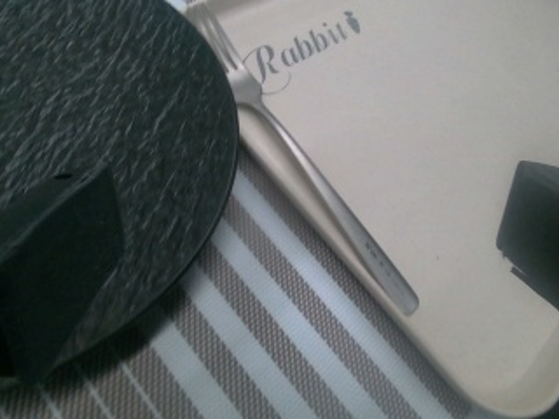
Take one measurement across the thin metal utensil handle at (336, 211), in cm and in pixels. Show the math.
Actual size ≈ 13.2 cm
Edge pixels: (252, 103), (413, 310)
Size in pixels = √((413 - 252)² + (310 - 103)²) = 262 px
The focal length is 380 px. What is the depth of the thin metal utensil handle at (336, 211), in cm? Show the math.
Depth = focal length × actual size / size in pixels = 380 × 13.2 / 262 = 19.1 cm
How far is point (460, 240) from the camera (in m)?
0.20
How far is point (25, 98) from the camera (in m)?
0.17
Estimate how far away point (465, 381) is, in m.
0.17
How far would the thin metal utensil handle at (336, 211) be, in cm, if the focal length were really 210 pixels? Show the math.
Depth = focal length × actual size / size in pixels = 210 × 13.2 / 262 = 10.6 cm
